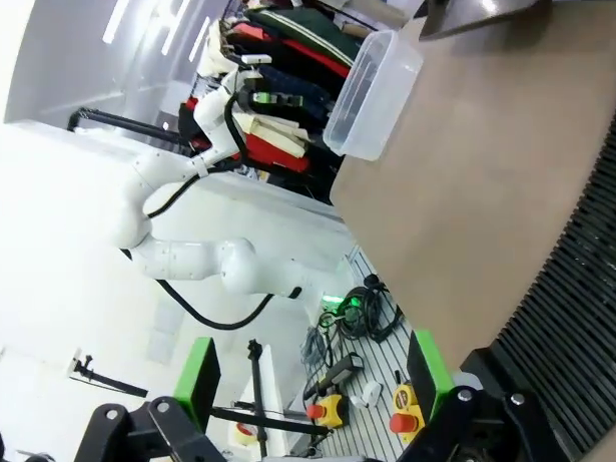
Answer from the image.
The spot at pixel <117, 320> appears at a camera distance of 217.7 cm.
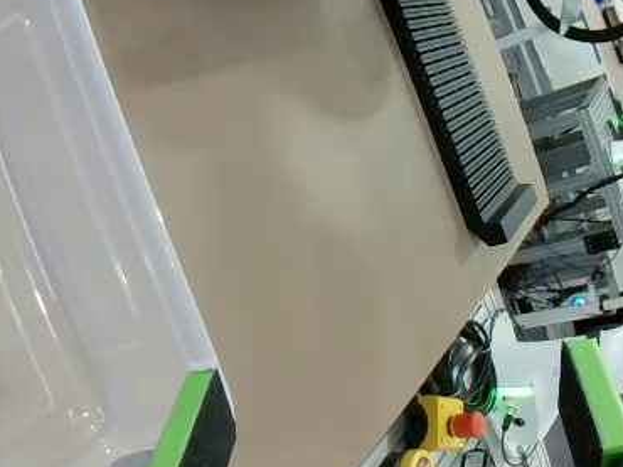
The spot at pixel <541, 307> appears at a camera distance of 286.0 cm.
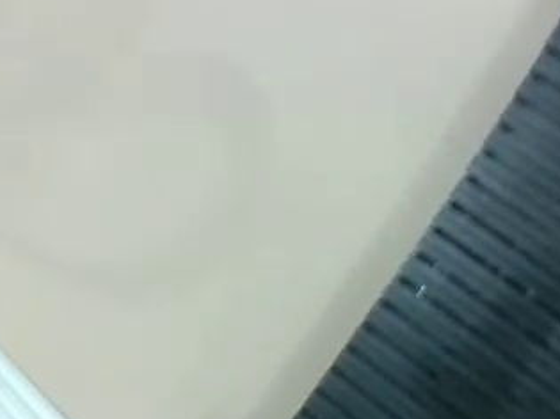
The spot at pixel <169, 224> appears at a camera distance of 40.6 cm.
